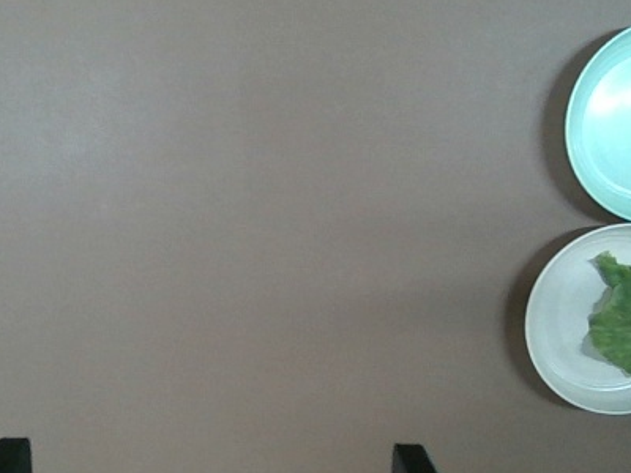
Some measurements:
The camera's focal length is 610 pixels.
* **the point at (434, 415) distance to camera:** 66.5 cm
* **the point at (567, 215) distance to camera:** 65.1 cm
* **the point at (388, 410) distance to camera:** 66.0 cm
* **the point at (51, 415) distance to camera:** 62.6 cm
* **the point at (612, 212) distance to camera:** 62.7 cm
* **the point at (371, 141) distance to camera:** 62.3 cm
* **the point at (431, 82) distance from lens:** 62.1 cm
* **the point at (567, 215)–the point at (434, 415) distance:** 24.9 cm
